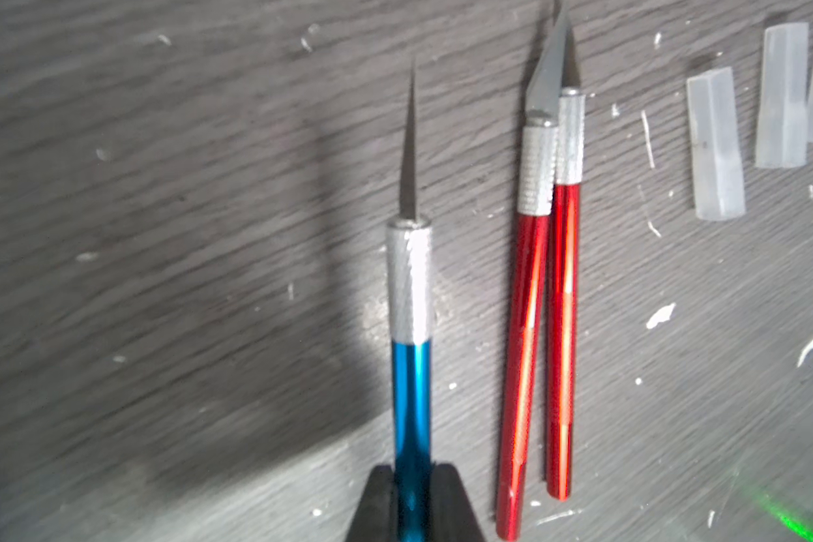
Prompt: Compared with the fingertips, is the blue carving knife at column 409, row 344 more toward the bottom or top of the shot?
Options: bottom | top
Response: top

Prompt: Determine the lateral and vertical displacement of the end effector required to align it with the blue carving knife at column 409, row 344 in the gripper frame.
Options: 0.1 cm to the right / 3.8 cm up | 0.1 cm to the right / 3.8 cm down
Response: 0.1 cm to the right / 3.8 cm up

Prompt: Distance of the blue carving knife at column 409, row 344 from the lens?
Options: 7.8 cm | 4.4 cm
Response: 7.8 cm

